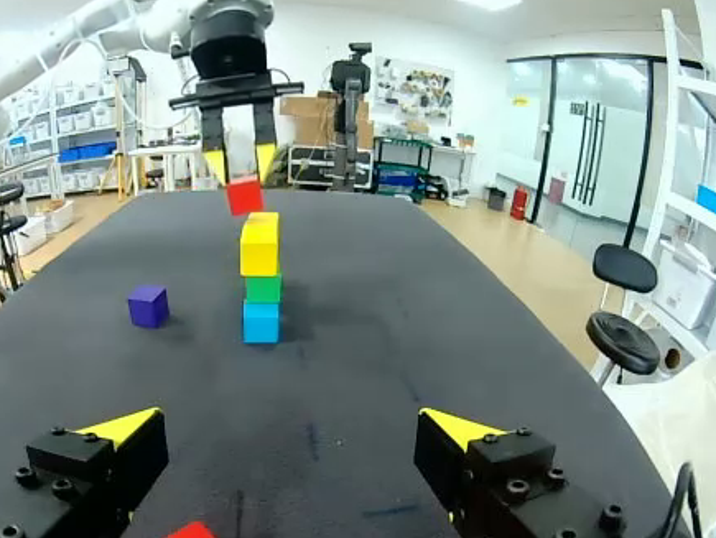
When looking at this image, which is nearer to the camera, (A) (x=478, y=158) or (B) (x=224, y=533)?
(B) (x=224, y=533)

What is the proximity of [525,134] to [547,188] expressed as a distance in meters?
0.901

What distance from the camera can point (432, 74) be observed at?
172.98 inches

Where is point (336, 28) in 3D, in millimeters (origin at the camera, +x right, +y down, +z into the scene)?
(-146, -3246, 3873)

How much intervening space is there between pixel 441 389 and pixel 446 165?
16.168 ft

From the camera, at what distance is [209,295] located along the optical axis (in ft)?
1.161

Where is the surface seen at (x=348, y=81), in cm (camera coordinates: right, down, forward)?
(-2.8, -148.3, 246.7)

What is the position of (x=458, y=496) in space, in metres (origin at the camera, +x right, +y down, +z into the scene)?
(0.028, 0.056, 0.071)

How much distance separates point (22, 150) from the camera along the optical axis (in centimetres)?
283.4

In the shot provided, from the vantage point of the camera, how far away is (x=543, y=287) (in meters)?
2.522

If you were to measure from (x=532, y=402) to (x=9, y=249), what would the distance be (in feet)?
7.795

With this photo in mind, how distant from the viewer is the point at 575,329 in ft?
6.511

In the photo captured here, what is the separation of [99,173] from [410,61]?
4581 millimetres

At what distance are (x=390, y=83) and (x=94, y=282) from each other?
15.921 feet

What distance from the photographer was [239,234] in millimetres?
528

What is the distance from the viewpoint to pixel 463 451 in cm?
7.4

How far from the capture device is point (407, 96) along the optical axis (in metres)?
4.471

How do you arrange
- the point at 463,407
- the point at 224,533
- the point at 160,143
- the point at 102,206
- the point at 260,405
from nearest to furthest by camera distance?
the point at 224,533 < the point at 260,405 < the point at 463,407 < the point at 160,143 < the point at 102,206

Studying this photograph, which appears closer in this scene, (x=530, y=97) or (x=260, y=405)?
(x=260, y=405)

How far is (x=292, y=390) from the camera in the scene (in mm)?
248

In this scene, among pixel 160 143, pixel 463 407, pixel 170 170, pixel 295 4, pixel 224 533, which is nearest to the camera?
pixel 224 533

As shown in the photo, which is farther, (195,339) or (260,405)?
(195,339)

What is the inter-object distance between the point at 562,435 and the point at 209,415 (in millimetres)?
279
